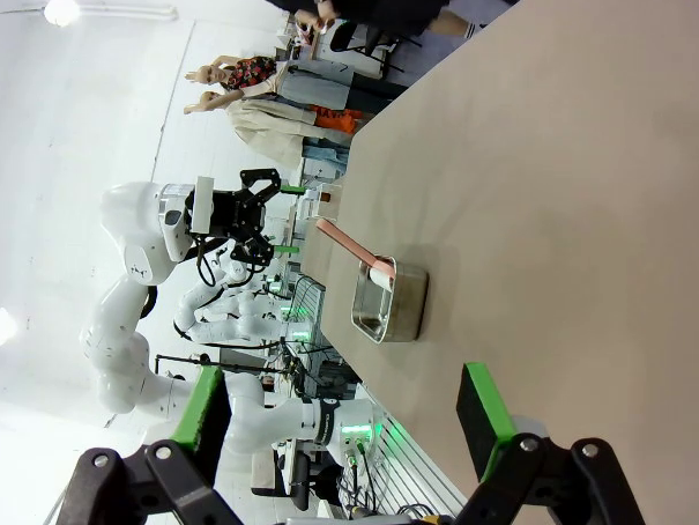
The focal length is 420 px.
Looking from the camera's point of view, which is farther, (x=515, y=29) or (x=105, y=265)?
(x=105, y=265)

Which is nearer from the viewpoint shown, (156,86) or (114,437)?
(114,437)

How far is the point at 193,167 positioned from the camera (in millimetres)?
4164

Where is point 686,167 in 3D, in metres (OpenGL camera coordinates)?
(0.230, 0.066, -0.215)

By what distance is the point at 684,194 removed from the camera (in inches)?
8.52

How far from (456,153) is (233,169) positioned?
13.275 feet

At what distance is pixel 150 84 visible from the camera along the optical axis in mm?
4008

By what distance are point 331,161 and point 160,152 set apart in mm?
2091

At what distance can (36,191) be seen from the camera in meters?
3.65

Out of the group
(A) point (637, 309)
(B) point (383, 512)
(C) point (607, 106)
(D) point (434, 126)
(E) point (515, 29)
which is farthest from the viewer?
(B) point (383, 512)

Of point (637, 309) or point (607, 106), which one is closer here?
point (637, 309)

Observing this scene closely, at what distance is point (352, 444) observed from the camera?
101.4 cm

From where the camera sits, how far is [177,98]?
4.09m

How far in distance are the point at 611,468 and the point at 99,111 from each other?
5.00m

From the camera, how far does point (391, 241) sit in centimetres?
77.1

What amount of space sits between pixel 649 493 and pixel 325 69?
2517 millimetres

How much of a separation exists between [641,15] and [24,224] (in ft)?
16.75

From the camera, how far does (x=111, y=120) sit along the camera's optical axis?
3890mm

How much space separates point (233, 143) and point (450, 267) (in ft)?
13.67

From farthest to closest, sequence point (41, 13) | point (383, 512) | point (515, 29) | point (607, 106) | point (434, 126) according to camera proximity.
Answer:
point (41, 13) > point (383, 512) > point (434, 126) > point (515, 29) > point (607, 106)

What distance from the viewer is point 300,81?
2.28 metres

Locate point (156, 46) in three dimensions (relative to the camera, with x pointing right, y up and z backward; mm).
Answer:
(-2204, 2463, -3998)

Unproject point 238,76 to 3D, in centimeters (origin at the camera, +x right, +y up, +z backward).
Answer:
(-76.0, 127.0, -261.5)
